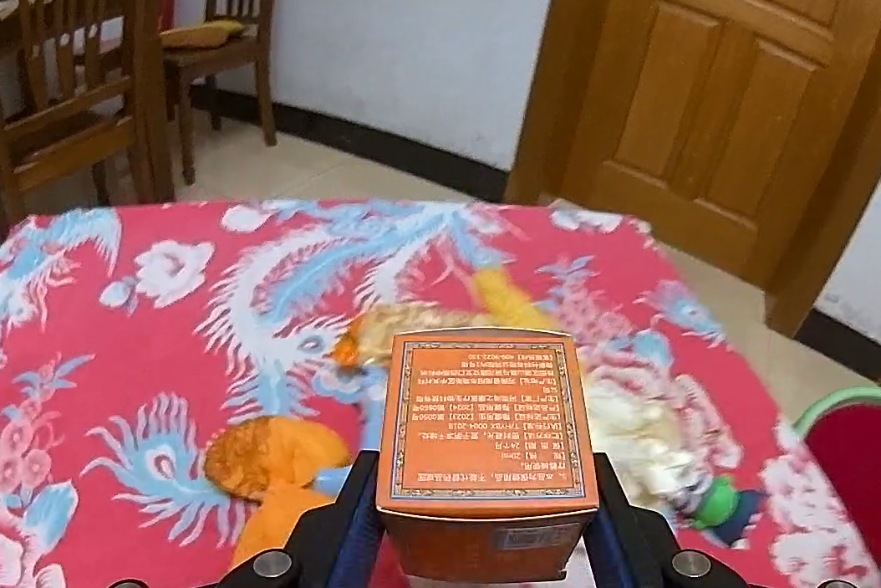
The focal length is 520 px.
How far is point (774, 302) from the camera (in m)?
1.384
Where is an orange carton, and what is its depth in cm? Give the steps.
Position in the image: (487, 478)
Edge pixels: (380, 455), (591, 455)
Size in pixels = 591 - 380 = 211 px
True size ~ 4.4 cm
Depth = focal length * true size / size in pixels = 520 * 4.4 / 211 = 10.8 cm
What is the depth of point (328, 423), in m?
0.239
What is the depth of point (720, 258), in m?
1.549
